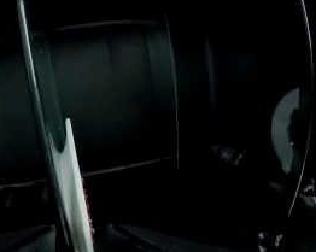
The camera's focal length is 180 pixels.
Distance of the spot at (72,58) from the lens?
28.2 cm
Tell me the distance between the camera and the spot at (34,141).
26.9 cm
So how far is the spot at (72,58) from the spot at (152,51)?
15.0 cm
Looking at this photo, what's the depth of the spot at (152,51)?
34.7 cm
